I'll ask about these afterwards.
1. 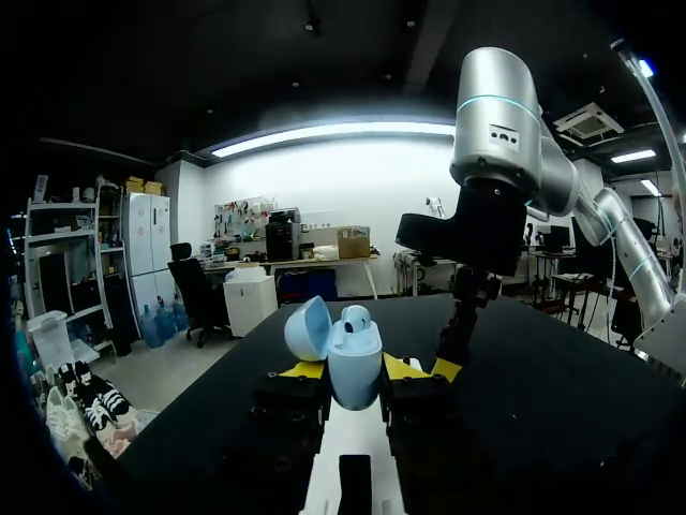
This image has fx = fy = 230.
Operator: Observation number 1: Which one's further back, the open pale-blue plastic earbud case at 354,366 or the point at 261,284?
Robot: point at 261,284
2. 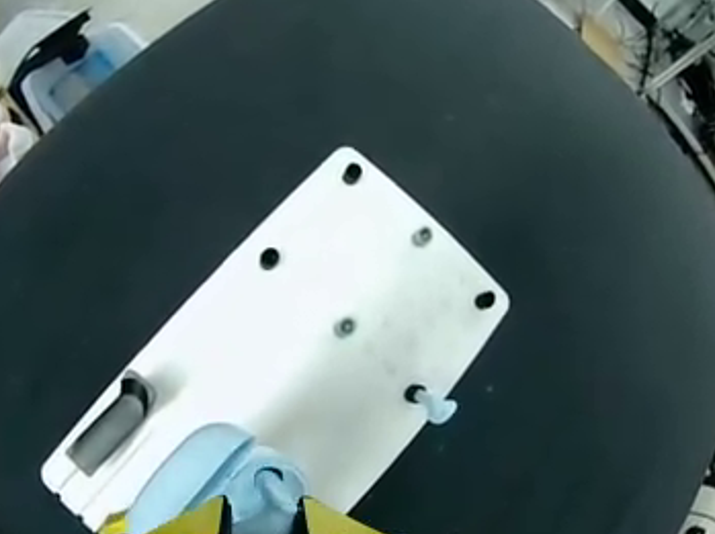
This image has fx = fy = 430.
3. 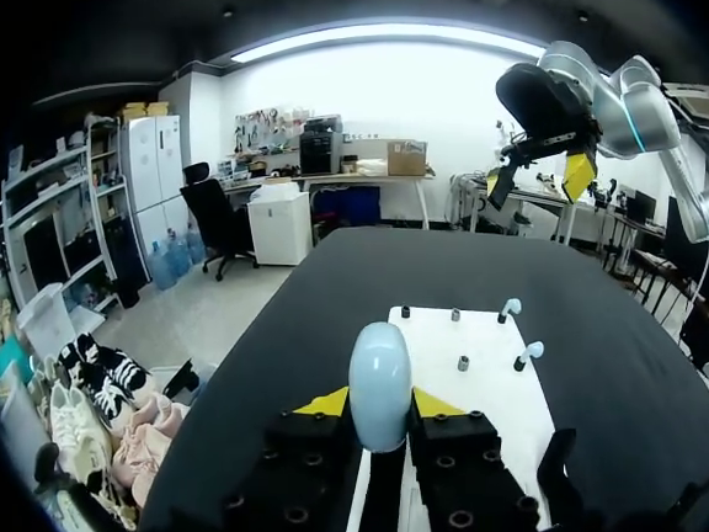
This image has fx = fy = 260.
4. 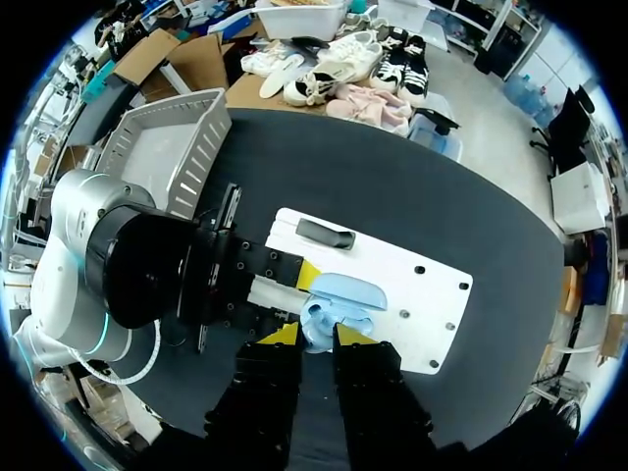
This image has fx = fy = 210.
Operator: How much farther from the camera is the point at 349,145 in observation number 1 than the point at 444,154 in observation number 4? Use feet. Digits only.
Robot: 7
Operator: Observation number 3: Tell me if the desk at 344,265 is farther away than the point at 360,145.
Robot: Nope
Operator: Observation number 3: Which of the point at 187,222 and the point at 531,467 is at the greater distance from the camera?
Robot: point at 187,222
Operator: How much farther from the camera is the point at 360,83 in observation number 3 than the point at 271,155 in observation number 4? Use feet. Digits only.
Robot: 7
